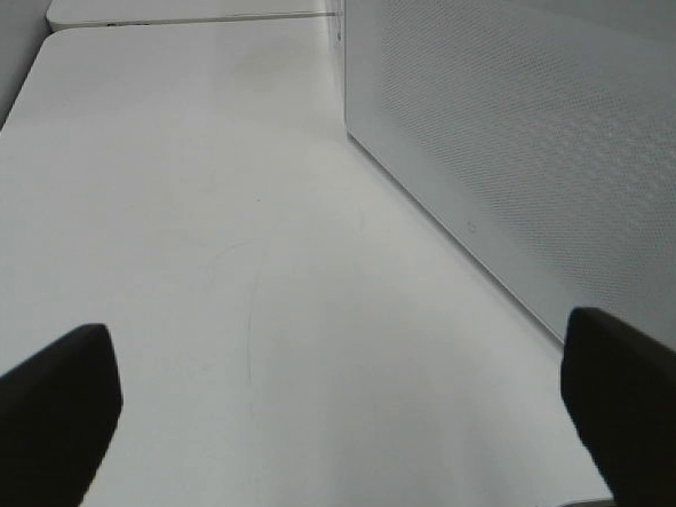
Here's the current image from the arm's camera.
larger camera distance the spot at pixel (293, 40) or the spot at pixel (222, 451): the spot at pixel (293, 40)
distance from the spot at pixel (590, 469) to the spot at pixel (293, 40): 20.7 inches
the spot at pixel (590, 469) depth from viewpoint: 13.7 inches
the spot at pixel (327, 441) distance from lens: 14.2 inches
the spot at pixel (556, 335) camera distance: 15.8 inches
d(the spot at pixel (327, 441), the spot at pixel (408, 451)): 2.0 inches
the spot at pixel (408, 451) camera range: 14.0 inches
